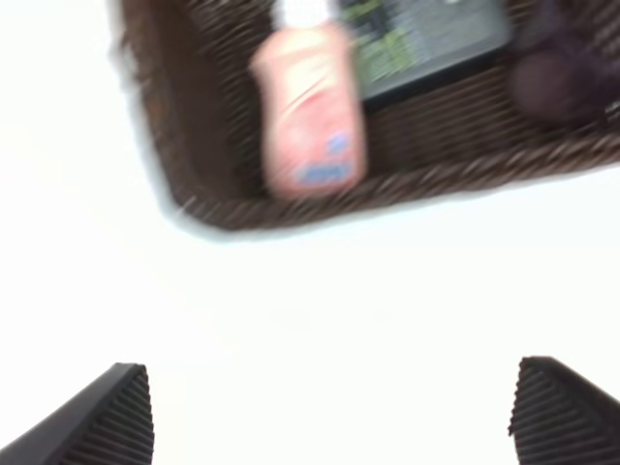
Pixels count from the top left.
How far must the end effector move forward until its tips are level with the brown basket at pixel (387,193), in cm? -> 15 centimeters.
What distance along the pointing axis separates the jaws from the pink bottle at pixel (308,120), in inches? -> 8 inches.
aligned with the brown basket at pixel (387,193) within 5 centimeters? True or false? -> True.
